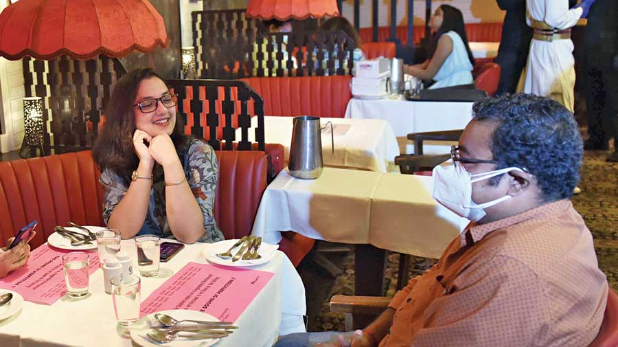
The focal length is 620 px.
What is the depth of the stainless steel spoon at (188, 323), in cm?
141.6
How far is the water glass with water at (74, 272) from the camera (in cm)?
156.9
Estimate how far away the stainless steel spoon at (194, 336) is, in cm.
136.0
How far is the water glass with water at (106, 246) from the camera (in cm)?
173.9
